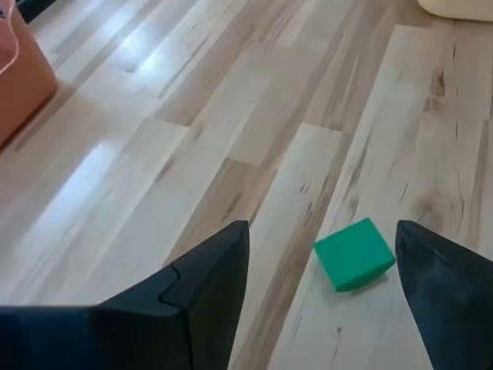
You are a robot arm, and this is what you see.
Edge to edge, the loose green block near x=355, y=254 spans 3.9 cm.
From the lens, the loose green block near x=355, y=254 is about 19.9 cm away.
